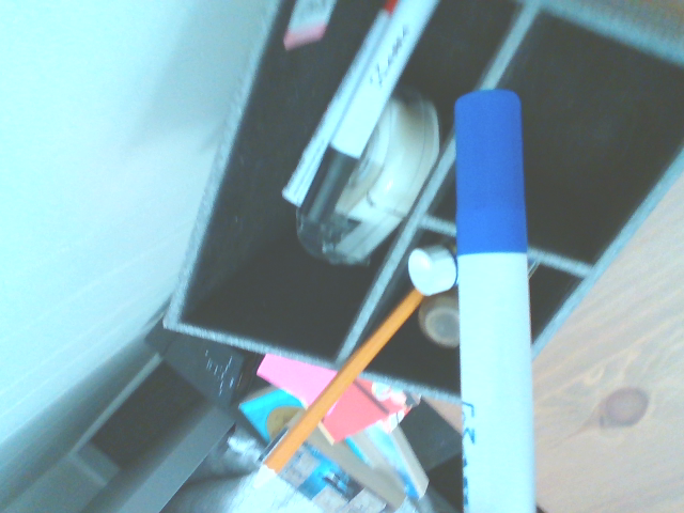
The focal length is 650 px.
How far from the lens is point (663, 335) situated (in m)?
0.322

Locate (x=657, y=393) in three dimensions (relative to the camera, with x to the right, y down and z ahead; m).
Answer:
(0.162, 0.074, 0.337)

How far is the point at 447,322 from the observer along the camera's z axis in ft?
0.879

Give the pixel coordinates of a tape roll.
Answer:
(401, 160)

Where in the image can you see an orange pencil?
(340, 388)

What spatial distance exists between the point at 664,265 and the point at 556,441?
0.408ft

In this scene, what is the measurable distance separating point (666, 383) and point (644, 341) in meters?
0.026

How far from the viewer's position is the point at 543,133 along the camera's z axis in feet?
0.996

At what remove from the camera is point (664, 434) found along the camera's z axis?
1.136ft

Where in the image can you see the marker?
[494, 354]

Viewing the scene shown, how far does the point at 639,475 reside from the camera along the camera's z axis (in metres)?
0.362

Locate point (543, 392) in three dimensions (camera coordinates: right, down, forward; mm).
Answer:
(111, 79, 362)

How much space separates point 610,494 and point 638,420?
0.056 meters

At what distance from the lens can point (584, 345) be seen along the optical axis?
0.340 m

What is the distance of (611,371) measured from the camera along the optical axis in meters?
0.341

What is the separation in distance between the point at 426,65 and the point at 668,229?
0.136m

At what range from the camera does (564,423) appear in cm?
36.5

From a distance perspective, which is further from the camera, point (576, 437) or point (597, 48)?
point (576, 437)
